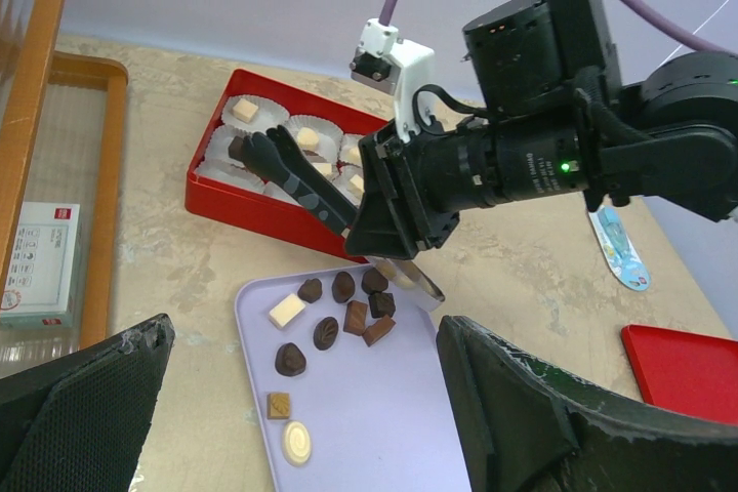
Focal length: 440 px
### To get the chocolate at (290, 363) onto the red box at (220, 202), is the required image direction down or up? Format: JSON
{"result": "up"}

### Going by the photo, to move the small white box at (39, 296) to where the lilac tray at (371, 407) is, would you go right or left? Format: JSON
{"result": "right"}

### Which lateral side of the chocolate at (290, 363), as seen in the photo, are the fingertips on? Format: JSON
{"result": "right"}

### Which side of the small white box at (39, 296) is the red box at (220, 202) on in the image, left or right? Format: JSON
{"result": "right"}

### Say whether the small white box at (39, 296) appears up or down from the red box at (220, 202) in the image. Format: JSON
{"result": "down"}

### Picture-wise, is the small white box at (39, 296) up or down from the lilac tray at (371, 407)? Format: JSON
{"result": "up"}

